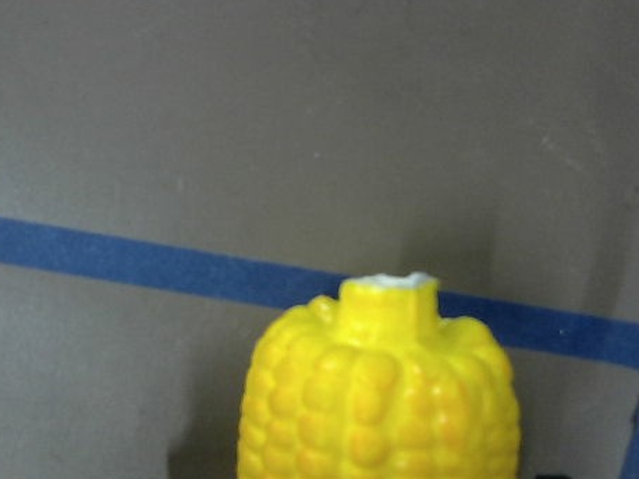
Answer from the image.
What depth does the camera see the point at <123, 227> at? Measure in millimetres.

around 138 mm

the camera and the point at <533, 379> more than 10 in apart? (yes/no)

no

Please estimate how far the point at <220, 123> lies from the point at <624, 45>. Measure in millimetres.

around 85 mm

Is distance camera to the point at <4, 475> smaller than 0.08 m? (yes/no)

no

